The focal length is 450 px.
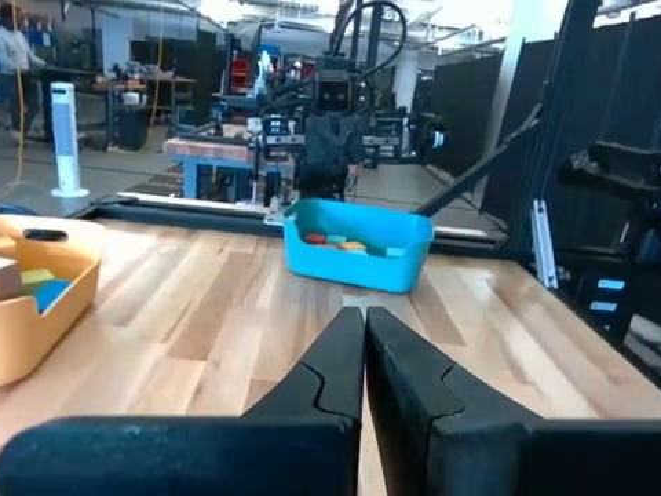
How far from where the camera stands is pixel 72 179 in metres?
3.663

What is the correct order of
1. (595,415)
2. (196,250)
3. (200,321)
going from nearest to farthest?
(595,415) < (200,321) < (196,250)

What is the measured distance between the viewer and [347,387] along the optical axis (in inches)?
2.61

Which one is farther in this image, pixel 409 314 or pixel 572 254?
pixel 572 254

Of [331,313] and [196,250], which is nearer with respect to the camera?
[331,313]

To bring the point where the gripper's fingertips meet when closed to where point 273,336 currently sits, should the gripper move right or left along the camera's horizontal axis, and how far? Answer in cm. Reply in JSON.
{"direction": "left", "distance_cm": 6.8}

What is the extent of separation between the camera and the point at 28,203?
325.8 cm

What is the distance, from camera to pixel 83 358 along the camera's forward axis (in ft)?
1.282

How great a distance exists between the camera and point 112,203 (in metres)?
0.778

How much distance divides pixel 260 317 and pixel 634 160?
589 mm

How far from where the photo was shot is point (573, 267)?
78.8 cm

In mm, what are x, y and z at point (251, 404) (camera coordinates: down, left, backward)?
(127, 64, -361)

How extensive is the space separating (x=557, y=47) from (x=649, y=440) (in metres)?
0.779

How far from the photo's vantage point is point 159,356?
40.8cm

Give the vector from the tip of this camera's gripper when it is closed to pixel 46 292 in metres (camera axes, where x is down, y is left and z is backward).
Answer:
(0.024, 0.289, -0.324)

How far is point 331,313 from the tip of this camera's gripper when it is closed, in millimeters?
420

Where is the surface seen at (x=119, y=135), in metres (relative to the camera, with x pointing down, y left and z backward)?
(-1.175, 2.216, -4.640)

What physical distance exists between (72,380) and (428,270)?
0.503 meters

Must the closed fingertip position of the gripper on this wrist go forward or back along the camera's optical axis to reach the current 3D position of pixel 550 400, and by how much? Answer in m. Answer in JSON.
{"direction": "forward", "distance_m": 0.301}

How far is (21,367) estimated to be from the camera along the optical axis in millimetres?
346

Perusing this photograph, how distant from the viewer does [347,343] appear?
83mm

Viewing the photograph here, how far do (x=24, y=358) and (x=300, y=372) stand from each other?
1.216 ft

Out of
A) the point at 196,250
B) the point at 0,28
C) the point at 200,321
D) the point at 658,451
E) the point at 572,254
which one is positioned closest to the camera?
the point at 658,451

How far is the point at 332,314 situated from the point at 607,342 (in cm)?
33.0

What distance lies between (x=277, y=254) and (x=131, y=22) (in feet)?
14.904

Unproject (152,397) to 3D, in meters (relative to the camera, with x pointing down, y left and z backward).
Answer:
(0.120, 0.143, -0.355)

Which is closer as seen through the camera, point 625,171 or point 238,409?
point 238,409
